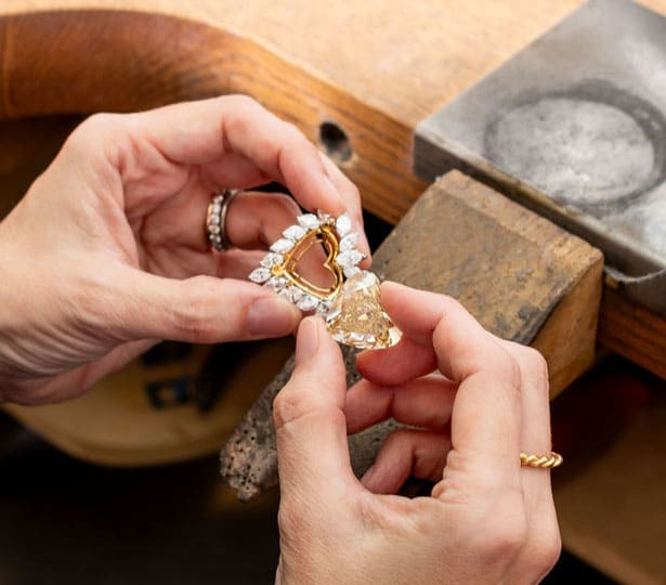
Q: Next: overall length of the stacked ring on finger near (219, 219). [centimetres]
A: 2.0
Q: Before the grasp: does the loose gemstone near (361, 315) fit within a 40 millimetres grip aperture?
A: yep
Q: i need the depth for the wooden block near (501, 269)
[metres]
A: 0.432
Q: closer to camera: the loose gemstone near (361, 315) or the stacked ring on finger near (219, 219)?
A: loose gemstone
